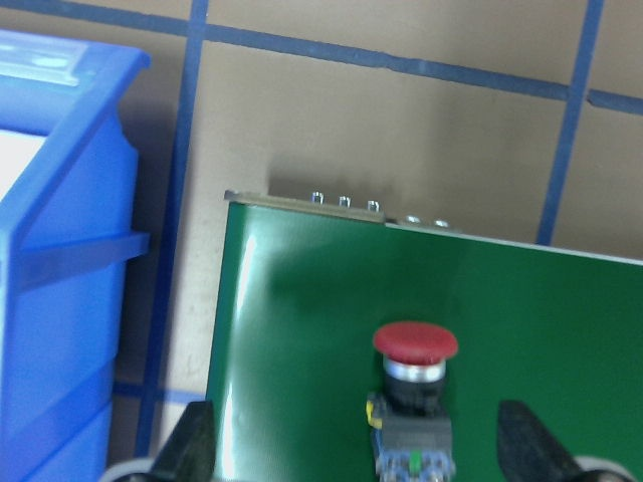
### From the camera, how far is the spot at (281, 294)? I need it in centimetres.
That's 23.7 centimetres.

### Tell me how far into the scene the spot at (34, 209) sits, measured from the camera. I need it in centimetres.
Around 17.6 centimetres.

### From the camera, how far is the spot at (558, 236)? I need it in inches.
Somewhere near 11.9 inches.

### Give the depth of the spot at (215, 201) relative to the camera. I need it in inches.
11.9 inches from the camera.

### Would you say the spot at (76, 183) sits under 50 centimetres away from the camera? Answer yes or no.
Yes

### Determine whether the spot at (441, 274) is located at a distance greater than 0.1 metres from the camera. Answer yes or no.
Yes

